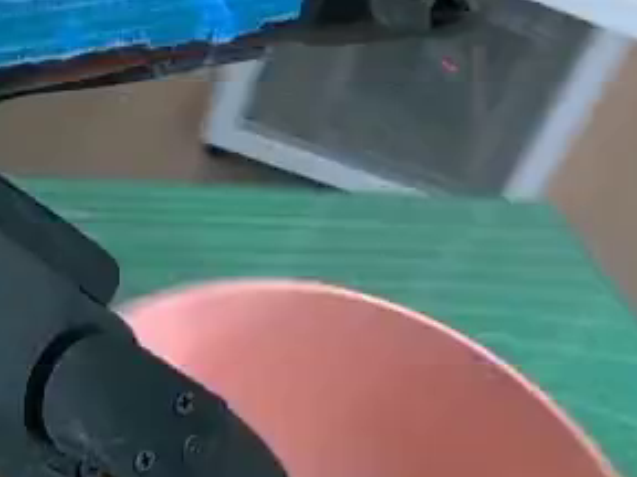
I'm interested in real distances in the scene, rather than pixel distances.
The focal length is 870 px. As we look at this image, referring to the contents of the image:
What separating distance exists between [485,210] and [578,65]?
94.1 cm

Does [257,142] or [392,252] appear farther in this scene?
[257,142]

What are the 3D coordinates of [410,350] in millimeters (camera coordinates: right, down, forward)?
(34, 41, 326)

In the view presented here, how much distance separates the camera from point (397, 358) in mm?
327

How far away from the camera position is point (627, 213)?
81.17 inches

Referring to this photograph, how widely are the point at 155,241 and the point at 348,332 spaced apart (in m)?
0.159

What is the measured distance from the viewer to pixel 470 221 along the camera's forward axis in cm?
55.6

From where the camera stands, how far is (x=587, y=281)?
0.545m

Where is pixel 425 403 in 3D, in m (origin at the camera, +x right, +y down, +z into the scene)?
(0.039, 0.060, 0.327)

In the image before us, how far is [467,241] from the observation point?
0.537m

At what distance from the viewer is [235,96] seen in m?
1.509

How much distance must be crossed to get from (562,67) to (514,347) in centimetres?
105.5

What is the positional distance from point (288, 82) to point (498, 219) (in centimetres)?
98.1

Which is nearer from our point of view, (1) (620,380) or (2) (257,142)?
(1) (620,380)

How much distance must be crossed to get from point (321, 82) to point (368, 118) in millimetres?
108

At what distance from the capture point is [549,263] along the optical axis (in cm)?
54.7

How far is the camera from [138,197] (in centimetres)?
47.0

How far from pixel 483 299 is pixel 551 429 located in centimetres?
19.2

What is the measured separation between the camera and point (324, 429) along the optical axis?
0.331m

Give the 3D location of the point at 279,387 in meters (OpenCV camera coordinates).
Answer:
(-0.014, 0.054, 0.321)
